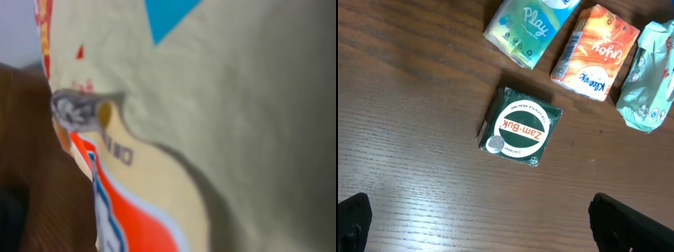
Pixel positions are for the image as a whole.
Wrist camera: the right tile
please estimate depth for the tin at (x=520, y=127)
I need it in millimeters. around 207 mm
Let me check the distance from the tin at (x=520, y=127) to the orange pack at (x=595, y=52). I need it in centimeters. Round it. around 10 cm
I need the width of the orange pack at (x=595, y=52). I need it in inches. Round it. around 2 in
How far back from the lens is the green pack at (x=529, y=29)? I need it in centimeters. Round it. around 18 cm
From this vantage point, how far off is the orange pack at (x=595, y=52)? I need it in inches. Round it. around 8 in
